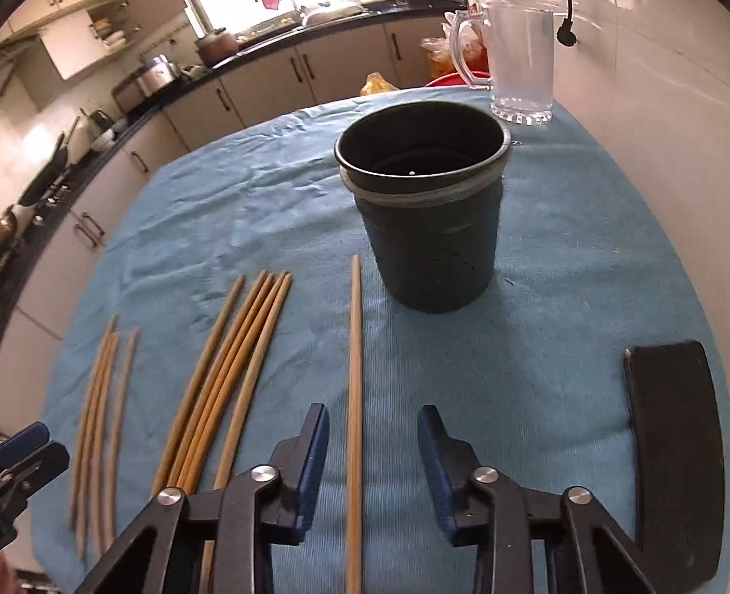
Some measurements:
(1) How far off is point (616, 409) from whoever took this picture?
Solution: The image puts point (616, 409) at a depth of 5.0 in.
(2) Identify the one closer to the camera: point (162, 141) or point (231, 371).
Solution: Of point (162, 141) and point (231, 371), the lower depth value goes to point (231, 371).
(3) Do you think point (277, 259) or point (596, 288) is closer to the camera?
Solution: Weighing point (277, 259) against point (596, 288) for camera distance, the nearer is point (596, 288).
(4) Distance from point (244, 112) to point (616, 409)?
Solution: The real-world distance between point (616, 409) and point (244, 112) is approximately 63.8 in.
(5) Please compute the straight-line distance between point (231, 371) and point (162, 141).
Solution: In the real scene, point (231, 371) and point (162, 141) are separated by 61.4 in, point to point.
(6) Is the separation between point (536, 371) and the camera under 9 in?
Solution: yep
